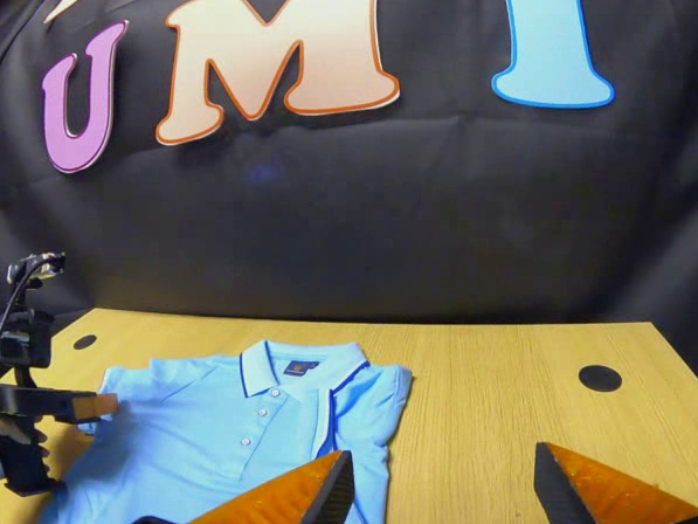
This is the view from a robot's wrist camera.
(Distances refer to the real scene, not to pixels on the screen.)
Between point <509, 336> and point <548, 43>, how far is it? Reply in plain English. Close to 462mm.
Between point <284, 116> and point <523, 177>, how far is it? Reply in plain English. Close to 325mm.
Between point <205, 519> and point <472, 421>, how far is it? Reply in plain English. Close to 312mm.
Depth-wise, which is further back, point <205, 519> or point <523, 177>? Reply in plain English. That's point <523, 177>.
